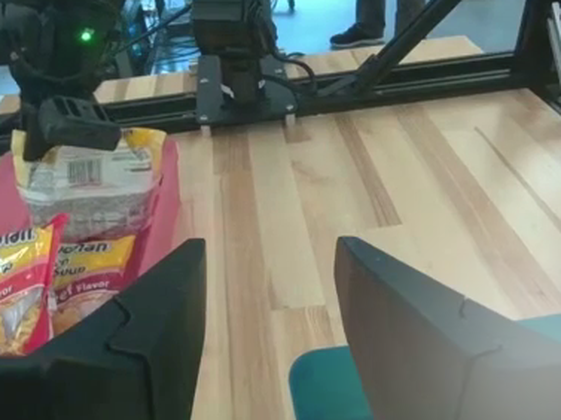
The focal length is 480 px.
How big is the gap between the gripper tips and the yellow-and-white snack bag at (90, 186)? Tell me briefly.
Estimated at 309 mm.
